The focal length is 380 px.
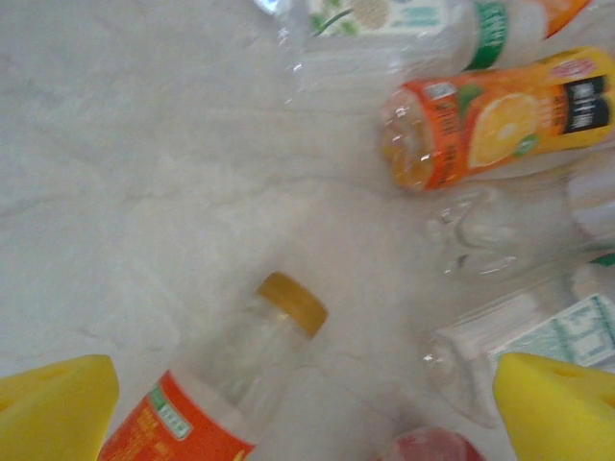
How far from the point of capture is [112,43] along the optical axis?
23.6 cm

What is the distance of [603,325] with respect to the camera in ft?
0.63

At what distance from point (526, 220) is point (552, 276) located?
0.110ft

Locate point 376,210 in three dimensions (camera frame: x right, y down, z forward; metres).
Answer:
(0.048, -0.014, 0.246)

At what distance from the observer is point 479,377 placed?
0.19 meters

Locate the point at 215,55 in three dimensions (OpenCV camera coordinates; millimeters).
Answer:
(-56, -115, 244)

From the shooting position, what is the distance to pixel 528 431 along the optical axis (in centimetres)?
8.1

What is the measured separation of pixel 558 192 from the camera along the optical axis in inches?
8.44

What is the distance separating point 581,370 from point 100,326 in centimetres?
22.2

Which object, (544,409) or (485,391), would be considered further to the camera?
(485,391)

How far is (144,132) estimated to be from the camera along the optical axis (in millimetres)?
231

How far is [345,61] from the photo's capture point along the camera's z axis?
204mm

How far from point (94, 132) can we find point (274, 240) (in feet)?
0.42

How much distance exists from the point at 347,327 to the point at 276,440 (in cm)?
7.7

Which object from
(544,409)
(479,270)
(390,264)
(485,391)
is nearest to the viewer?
(544,409)

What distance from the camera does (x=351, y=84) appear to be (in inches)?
9.47

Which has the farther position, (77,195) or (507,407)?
(77,195)

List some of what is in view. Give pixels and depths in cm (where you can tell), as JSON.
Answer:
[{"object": "orange juice bottle", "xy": [500, 115], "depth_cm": 20.0}, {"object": "orange-labelled bottle", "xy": [231, 383]}]
